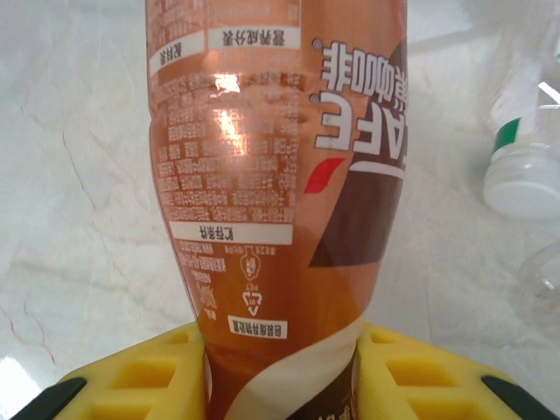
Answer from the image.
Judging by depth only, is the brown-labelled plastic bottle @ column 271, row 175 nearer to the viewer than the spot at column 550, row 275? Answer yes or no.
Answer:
yes
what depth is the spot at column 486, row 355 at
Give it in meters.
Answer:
0.183 m
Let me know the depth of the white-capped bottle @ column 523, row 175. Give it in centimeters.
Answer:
17.9 cm
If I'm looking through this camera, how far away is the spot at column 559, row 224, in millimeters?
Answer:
216 mm
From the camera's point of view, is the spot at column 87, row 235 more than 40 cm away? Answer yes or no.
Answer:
no
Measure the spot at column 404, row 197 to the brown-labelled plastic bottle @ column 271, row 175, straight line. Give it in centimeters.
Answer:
17.7 cm
